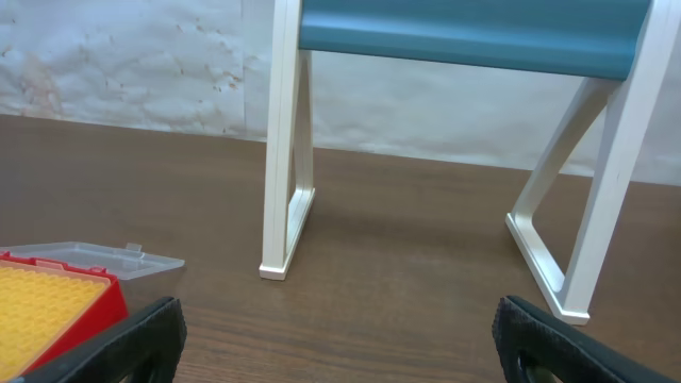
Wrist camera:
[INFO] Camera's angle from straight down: 60°
